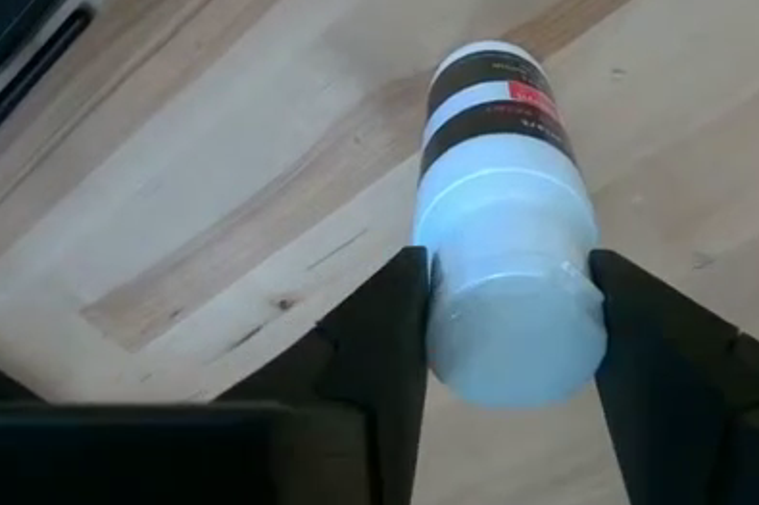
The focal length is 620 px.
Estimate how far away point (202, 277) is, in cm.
21.4
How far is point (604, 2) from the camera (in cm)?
16.2
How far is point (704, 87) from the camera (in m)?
0.172
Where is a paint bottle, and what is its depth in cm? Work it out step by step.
Location: (506, 223)
Endpoints: (413, 231), (595, 217)
Span in the image = √((595 − 413)² + (231 − 217)²) = 183 px
Actual span ≈ 3.1 cm
Depth = focal length × actual span ÷ span in the image = 620 × 3.1 ÷ 183 = 10.5 cm
